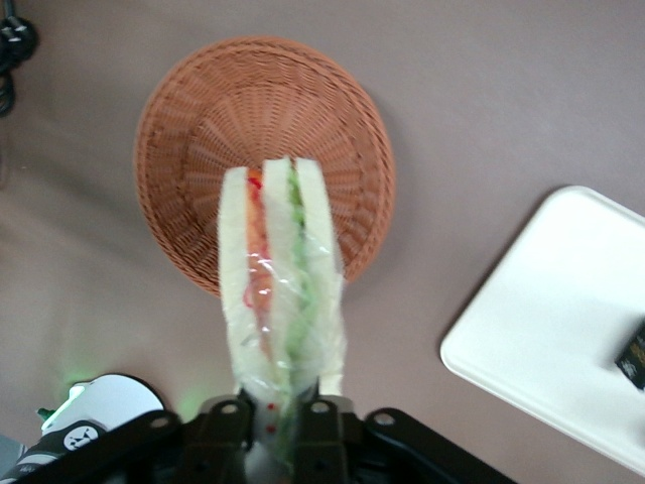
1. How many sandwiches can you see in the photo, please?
There is one sandwich.
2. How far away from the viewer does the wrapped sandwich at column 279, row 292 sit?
~157mm
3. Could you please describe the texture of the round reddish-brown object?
It has a woven, wicker-like texture.
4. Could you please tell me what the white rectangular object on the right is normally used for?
It looks like a tray, which is normally used for holding or carrying items.
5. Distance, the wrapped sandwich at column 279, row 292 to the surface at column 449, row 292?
~369mm
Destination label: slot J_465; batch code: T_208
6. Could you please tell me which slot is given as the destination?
Slot J_465
